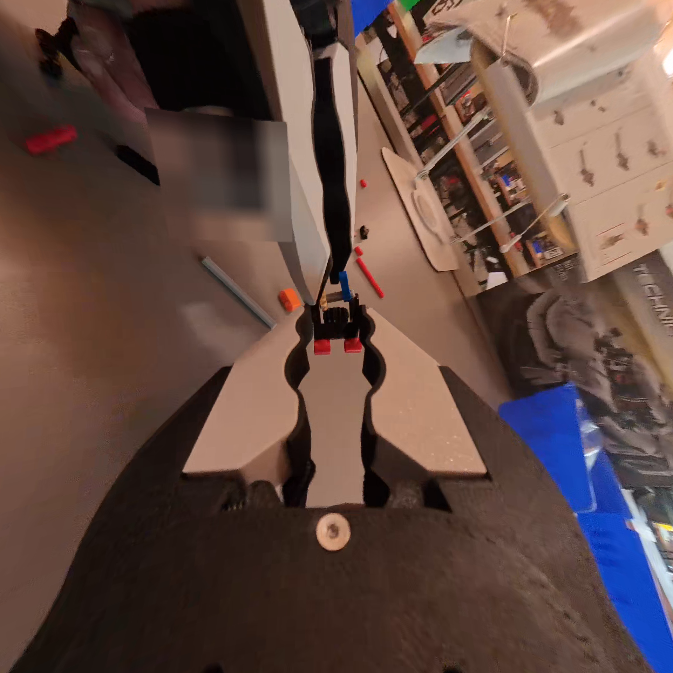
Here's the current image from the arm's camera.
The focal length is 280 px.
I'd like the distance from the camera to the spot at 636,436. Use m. Roughly 0.436 meters from the viewpoint.
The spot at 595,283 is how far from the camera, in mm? The spot at 595,283 sits about 475 millimeters away.
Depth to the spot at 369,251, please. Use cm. It's about 31.4 centimeters away.
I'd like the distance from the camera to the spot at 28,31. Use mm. It's roughly 133 millimeters from the lens.
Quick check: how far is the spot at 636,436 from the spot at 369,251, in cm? About 50.8 centimeters, straight-line.
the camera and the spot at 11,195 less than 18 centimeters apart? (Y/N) Y
